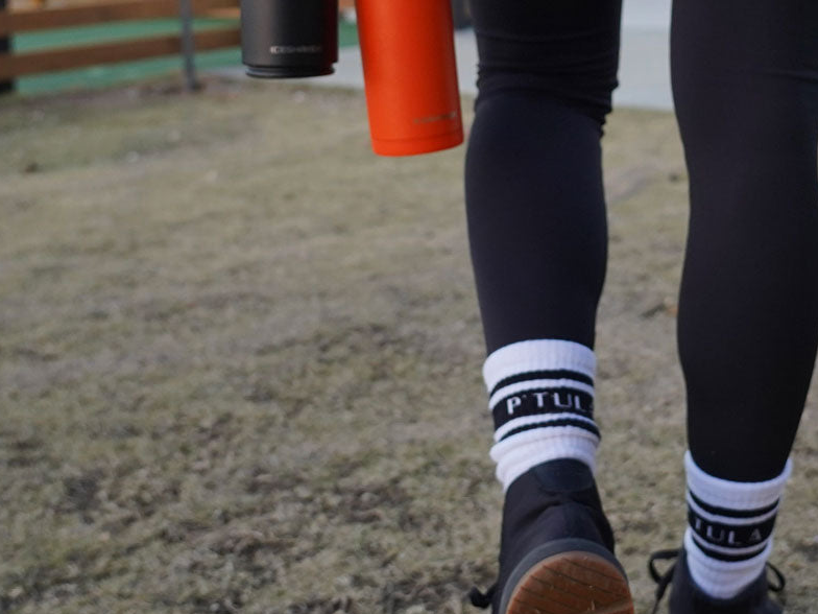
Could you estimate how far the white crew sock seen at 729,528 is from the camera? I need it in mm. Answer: It's 1588 millimetres away.
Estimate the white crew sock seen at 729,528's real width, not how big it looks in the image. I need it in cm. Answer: Something like 8.5 centimetres.
